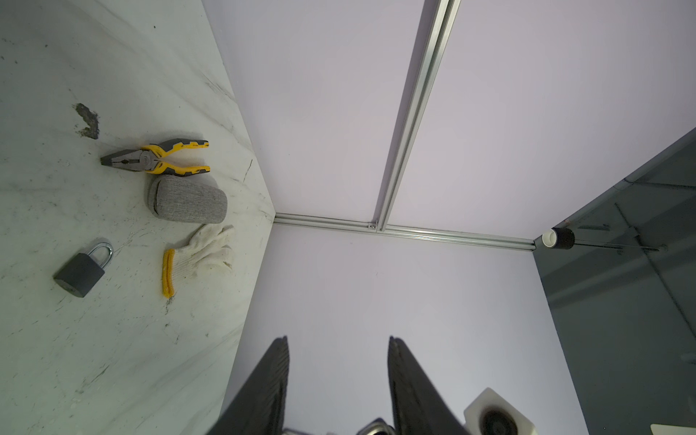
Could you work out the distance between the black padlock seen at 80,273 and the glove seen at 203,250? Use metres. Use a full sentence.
The vector from the black padlock seen at 80,273 to the glove seen at 203,250 has a length of 0.202 meters.

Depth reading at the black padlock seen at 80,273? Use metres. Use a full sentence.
In camera coordinates, the black padlock seen at 80,273 has a depth of 0.238 meters.

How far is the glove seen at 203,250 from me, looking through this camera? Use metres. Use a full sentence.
The distance between the lens and the glove seen at 203,250 is 0.440 meters.

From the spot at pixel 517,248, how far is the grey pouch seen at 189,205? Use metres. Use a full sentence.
From the spot at pixel 517,248 to the grey pouch seen at 189,205 it is 1.010 meters.

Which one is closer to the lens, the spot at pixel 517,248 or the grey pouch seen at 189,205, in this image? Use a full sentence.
When the spot at pixel 517,248 and the grey pouch seen at 189,205 are compared by distance to the camera, the closer is the grey pouch seen at 189,205.

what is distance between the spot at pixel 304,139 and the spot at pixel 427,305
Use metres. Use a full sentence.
Measured in 3D, the distance from the spot at pixel 304,139 to the spot at pixel 427,305 is 0.608 meters.

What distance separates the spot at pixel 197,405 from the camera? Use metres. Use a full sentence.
The spot at pixel 197,405 lies at roughly 0.488 meters from the camera.

